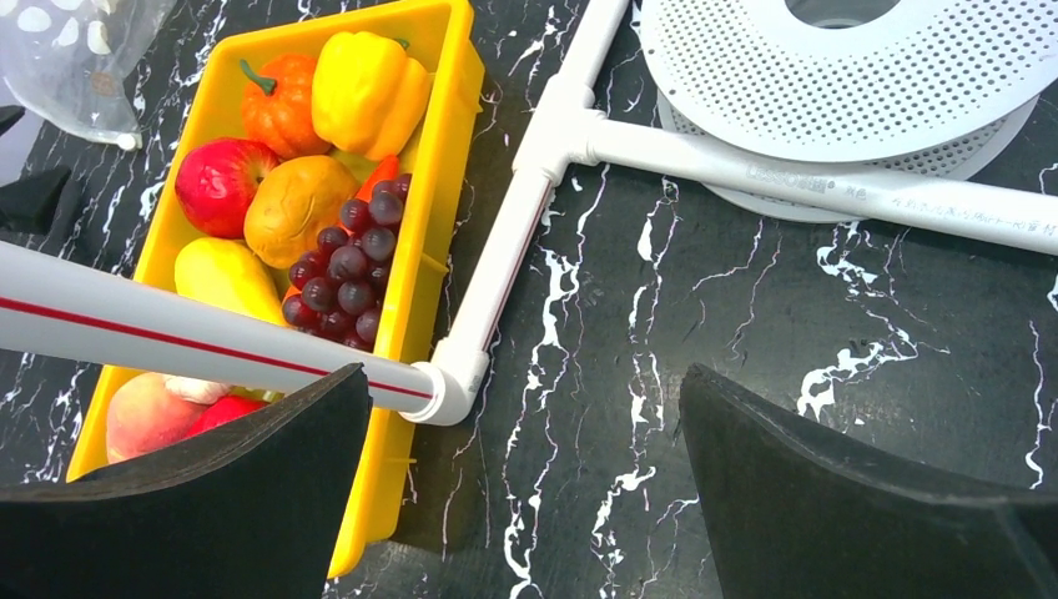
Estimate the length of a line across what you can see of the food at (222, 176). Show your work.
Real size ≈ 7.5 cm
Edges: (197, 229), (241, 140)
Apparent size = √((241 − 197)² + (229 − 140)²) = 99 px
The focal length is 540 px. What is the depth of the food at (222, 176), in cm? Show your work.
Distance = focal length × real size ÷ apparent size = 540 × 7.5 ÷ 99 = 40.9 cm
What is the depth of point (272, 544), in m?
0.09
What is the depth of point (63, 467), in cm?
46.8
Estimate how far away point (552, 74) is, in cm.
39.5
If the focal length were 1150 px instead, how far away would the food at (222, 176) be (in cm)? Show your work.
Distance = focal length × real size ÷ apparent size = 1150 × 7.5 ÷ 99 = 87.1 cm
